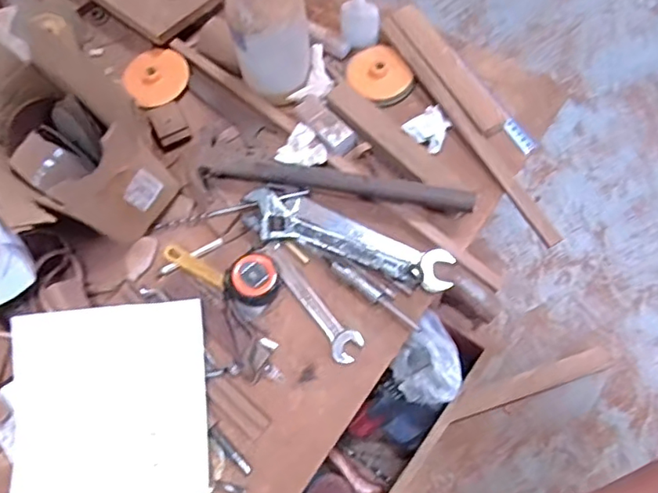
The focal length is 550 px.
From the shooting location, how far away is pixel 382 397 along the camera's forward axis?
0.732 m

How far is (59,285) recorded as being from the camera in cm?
64.1

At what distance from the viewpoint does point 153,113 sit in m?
0.771

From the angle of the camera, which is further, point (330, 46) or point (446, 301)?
point (446, 301)

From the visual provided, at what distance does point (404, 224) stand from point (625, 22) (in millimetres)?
1357

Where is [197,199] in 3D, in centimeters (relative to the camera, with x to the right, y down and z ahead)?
(-17.0, -6.1, 71.2)

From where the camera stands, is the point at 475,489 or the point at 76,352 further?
the point at 475,489

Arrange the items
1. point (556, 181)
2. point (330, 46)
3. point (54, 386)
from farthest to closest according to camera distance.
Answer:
point (556, 181)
point (330, 46)
point (54, 386)

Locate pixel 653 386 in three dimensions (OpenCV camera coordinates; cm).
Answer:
(73.9, 31.8, 125.8)

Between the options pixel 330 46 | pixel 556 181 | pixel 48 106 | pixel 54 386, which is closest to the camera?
pixel 54 386

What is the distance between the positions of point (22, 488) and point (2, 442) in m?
0.065

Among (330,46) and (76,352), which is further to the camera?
(330,46)

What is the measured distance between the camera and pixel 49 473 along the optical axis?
59.2cm

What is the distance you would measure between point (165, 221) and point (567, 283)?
1035 millimetres

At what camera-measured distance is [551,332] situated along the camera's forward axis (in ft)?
4.325

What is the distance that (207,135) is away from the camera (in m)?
0.718

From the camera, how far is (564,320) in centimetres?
133.3

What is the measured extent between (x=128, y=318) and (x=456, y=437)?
860mm

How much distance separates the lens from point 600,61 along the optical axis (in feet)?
5.094

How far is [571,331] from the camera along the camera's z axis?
132.1cm

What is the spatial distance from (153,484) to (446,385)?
353mm

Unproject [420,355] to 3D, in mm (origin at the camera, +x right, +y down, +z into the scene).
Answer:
(119, 143, 722)

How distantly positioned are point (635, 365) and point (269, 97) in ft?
3.479
